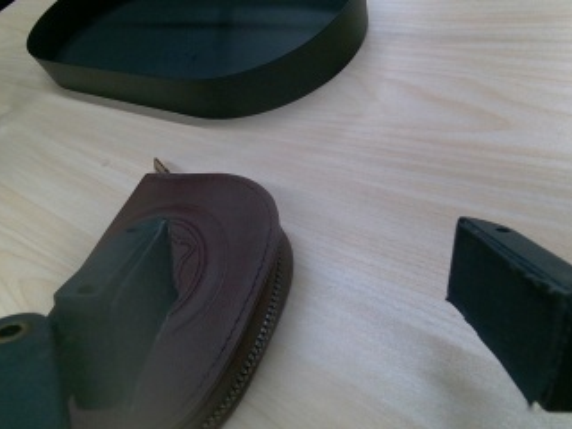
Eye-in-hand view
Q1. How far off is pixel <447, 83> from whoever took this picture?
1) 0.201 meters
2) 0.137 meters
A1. 1)

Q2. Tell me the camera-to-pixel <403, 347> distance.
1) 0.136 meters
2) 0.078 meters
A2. 1)

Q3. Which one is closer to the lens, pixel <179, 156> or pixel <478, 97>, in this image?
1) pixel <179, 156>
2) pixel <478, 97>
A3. 2)

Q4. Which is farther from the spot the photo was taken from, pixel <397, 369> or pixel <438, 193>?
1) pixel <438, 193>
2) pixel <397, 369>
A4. 1)

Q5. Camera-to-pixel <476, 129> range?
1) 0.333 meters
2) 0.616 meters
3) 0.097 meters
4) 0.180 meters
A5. 4)

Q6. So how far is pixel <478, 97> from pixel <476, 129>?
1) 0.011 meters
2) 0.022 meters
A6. 2)

